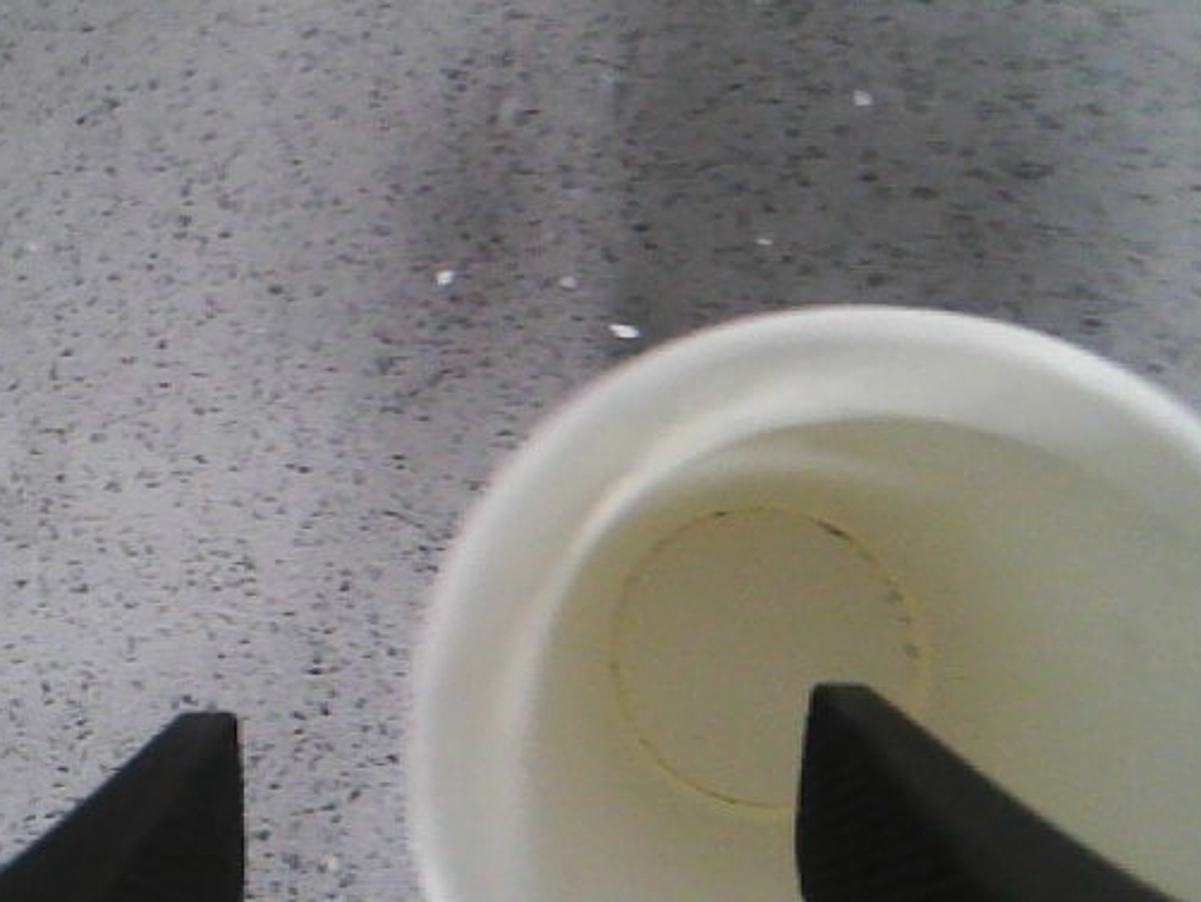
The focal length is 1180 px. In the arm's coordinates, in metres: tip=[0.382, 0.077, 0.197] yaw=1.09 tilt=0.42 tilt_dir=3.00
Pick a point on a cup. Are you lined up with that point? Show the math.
Cup: at (943, 510)
Spot straight below the gripper: (555, 713)
Error right in the image: about 0.055 m
Error up in the image: about 0.027 m
Image right, in the arm's axes = (cos(yaw), sin(yaw)) = (cos(1.09), sin(1.09)) = (0.462, 0.887)
Image up, in the arm's axes = (-sin(yaw), cos(yaw)) = (-0.887, 0.462)
Move = error right * image right + error up * image up = 0.055 * (0.462, 0.887) + 0.027 * (-0.887, 0.462) = (0.001, 0.061) m
Goal = tip + move = (0.382, 0.077) + (0.001, 0.061) = (0.383, 0.138) m
Length of the move = sqrt(0.001^2 + 0.061^2) = 0.061 m
Lined up (within 0.02 m)? 0.061 >= 0.02, so no
